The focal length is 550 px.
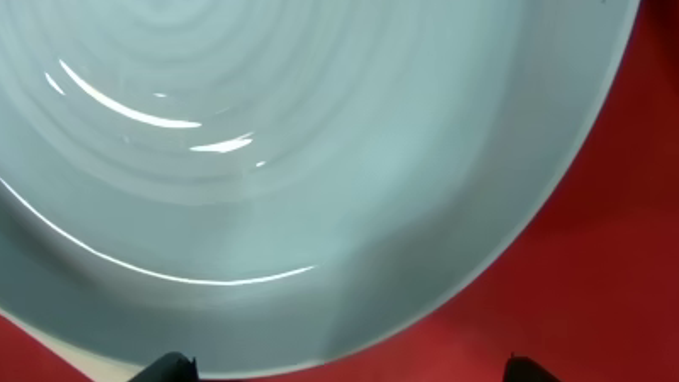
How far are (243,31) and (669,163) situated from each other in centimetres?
9.2

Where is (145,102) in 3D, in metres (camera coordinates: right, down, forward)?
(-0.047, -0.021, 0.132)

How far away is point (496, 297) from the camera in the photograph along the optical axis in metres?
0.124

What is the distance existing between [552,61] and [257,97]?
6.3 centimetres

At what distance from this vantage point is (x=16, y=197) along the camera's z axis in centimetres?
14.7

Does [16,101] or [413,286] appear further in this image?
[16,101]

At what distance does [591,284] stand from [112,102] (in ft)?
0.388

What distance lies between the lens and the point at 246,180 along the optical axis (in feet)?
0.428

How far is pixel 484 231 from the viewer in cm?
10.4

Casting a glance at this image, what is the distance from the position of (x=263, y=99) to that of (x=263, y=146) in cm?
1.1

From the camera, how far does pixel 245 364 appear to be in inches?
4.89

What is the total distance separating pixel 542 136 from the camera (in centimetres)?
9.8

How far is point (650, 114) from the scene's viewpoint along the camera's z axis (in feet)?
0.348

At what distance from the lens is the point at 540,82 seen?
0.325ft

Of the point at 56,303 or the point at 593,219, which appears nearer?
the point at 593,219

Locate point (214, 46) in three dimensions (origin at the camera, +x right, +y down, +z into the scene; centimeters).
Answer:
(-2.8, -3.3, 12.4)

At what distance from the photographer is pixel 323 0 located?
114 millimetres

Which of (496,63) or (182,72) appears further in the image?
(182,72)

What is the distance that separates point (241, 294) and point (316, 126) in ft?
0.151

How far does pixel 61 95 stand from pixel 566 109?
0.384ft

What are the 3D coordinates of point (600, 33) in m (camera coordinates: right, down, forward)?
(0.042, -0.026, 0.088)
